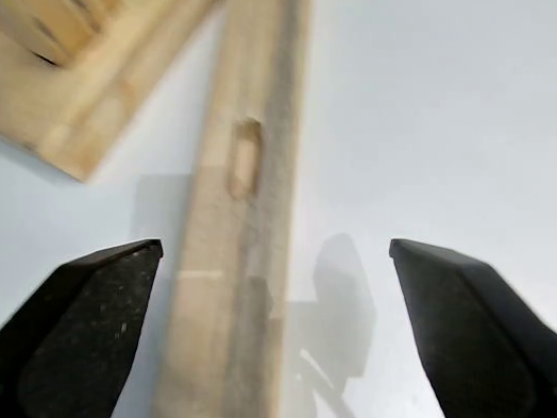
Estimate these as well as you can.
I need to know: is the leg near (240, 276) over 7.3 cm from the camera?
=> yes
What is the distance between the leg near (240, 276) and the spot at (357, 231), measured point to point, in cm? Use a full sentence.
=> The 3D distance between the leg near (240, 276) and the spot at (357, 231) comes to 5.3 cm.
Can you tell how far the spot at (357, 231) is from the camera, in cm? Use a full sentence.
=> In camera coordinates, the spot at (357, 231) has a depth of 13.6 cm.
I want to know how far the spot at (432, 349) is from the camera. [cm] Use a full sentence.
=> The depth of the spot at (432, 349) is 7.5 cm.
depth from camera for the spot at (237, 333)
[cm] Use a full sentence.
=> In this image, the depth of the spot at (237, 333) is roughly 10.9 cm.
